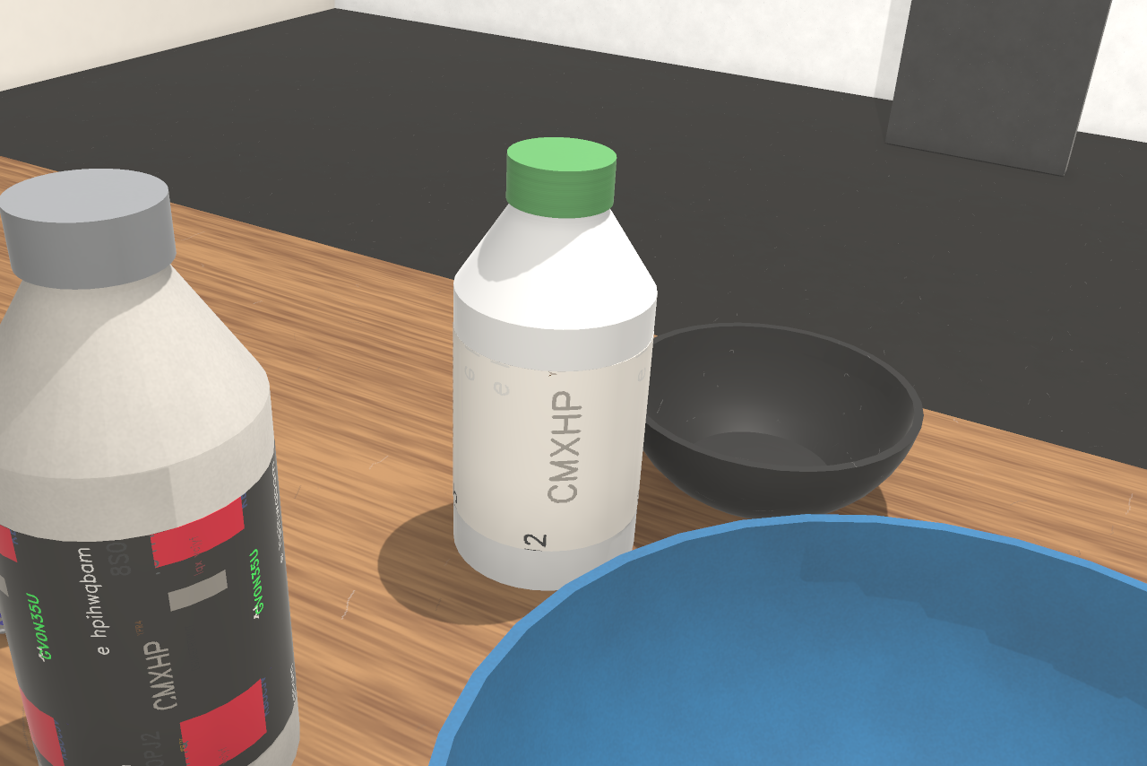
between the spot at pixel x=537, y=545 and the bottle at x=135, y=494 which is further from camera the spot at pixel x=537, y=545
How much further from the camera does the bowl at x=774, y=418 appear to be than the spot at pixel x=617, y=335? around 11.7 cm
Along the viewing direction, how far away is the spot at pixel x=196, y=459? around 22.0 cm
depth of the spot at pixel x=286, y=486 around 38.8 cm
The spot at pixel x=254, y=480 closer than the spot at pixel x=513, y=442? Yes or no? yes
